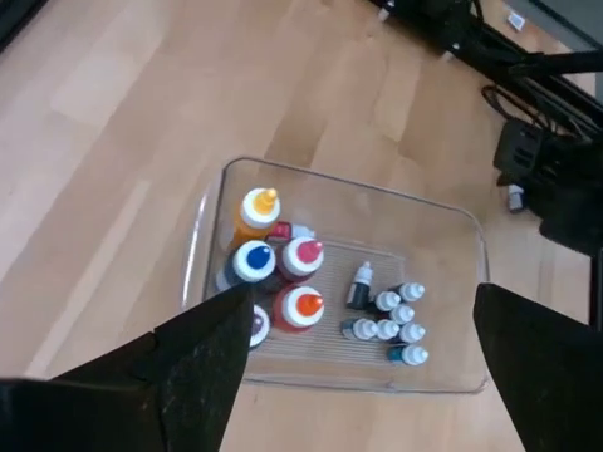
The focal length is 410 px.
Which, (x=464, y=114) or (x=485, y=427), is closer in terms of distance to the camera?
(x=485, y=427)

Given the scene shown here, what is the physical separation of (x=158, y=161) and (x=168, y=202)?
0.042 m

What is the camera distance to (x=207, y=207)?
38.8cm

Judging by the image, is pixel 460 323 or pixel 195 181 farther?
pixel 460 323

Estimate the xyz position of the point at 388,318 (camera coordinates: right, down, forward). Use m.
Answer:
(0.087, 0.092, 0.402)

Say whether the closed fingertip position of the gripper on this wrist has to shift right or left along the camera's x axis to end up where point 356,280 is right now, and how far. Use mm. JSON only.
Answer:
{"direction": "right", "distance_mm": 41}

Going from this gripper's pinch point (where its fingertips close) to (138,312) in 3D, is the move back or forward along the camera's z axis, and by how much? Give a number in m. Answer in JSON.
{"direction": "forward", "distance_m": 0.231}

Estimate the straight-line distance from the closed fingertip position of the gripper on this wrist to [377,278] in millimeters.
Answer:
330

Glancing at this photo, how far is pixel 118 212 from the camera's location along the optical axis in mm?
358

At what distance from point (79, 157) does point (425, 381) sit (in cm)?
39.4

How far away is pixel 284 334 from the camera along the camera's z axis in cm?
37.7

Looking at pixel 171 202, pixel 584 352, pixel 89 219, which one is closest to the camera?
pixel 584 352

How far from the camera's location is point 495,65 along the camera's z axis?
22.74 inches

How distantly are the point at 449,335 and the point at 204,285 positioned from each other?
0.270 m

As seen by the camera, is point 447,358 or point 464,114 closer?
point 447,358

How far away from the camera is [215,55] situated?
0.441m

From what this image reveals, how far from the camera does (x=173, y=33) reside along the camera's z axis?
431 millimetres

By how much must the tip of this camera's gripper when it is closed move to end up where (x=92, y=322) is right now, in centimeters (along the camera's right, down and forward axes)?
(-18.0, 5.6, 21.7)

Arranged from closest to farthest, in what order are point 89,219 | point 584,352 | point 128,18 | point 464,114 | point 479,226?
point 584,352, point 89,219, point 128,18, point 479,226, point 464,114

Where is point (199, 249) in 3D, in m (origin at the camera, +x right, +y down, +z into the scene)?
(-0.093, 0.021, 0.373)

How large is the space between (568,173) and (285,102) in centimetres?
30.8

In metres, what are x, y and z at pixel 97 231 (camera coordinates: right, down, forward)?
(-0.171, 0.005, 0.347)

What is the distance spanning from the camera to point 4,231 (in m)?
0.323

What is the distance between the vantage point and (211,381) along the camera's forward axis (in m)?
0.086

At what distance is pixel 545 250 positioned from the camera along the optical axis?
0.535 metres

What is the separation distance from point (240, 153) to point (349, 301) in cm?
18.5

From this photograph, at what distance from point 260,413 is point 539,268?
1.324 feet
